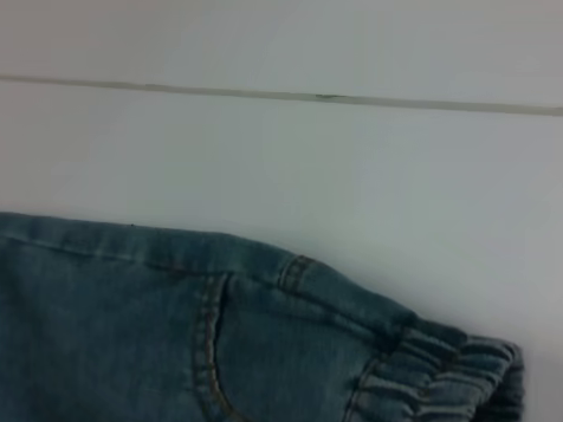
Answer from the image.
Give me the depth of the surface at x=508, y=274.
29.2 centimeters

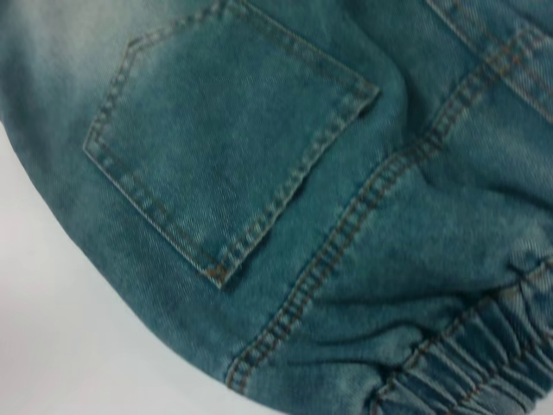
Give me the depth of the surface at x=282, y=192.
25.1 centimeters

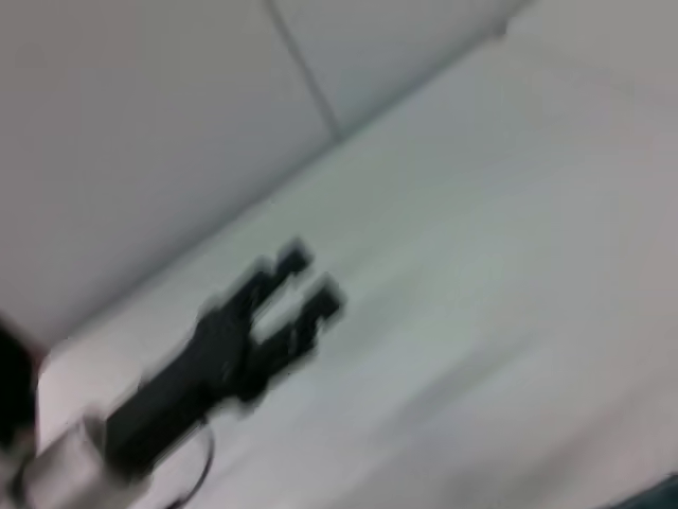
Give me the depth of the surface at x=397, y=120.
65.9 centimeters

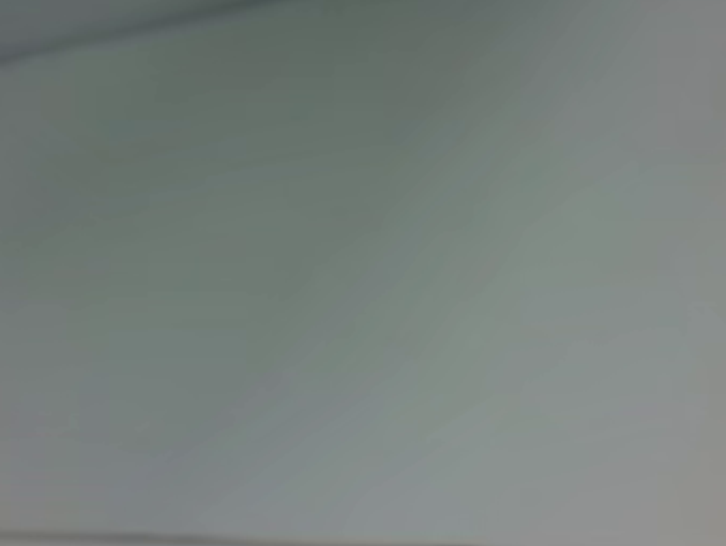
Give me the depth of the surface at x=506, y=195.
61.6 centimeters

